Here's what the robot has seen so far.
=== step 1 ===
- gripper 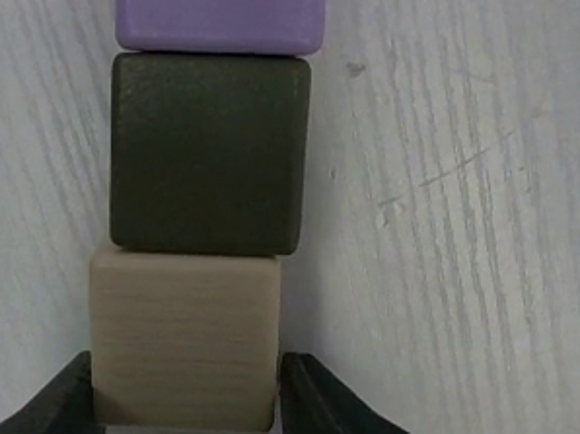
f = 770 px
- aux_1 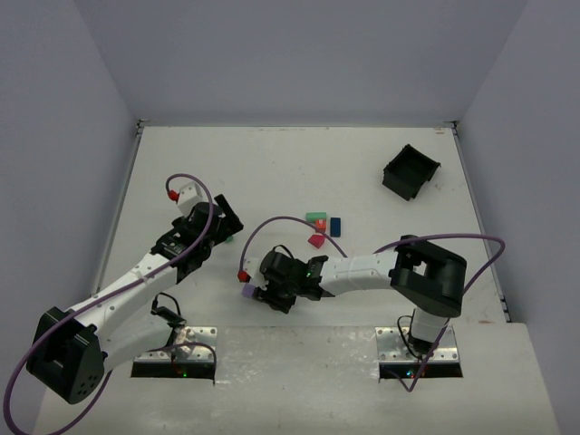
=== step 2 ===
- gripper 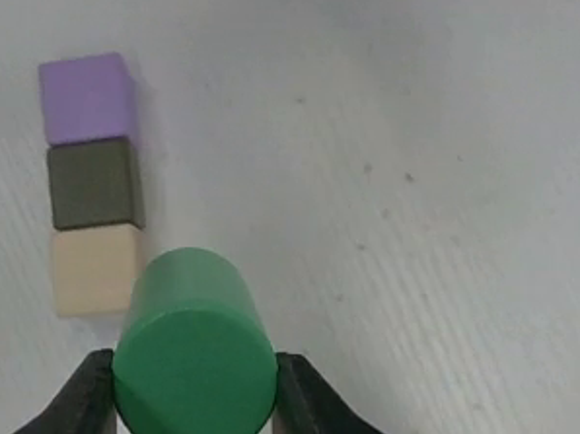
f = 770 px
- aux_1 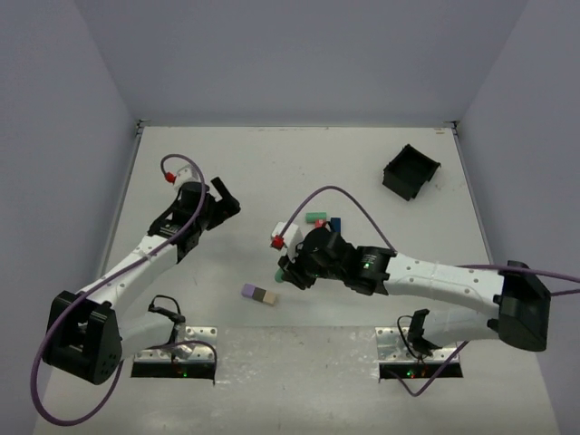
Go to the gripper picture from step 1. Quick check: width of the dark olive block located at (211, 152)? That'd be about 28 mm.
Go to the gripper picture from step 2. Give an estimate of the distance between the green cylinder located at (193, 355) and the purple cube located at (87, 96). Somewhere around 153 mm.
